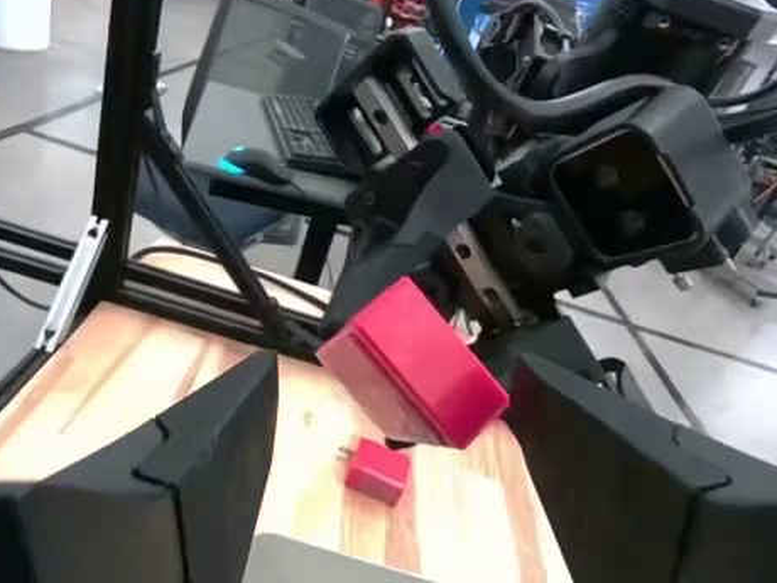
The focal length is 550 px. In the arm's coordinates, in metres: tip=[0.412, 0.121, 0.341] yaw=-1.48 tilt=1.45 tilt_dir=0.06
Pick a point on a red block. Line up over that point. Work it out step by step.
Red block: at (418, 381)
Where the gripper would land: (393, 384)
Error right in the image ~ 0.005 m
Error up in the image ~ 0.003 m
Image right, in the arm's axes = (cos(yaw), sin(yaw)) = (cos(-1.48), sin(-1.48)) = (0.091, -0.996)
Image up, in the arm's axes = (-sin(yaw), cos(yaw)) = (0.996, 0.091)
Move = error right * image right + error up * image up = 0.005 * (0.091, -0.996) + 0.003 * (0.996, 0.091) = (0.003, -0.005) m
Target = tip + move = (0.412, 0.121) + (0.003, -0.005) = (0.415, 0.116) m
Distance to move = sqrt(0.003**2 + (-0.005)**2) = 0.006 m
Lined up already (within 0.02 m)? 0.006 < 0.02, so yes
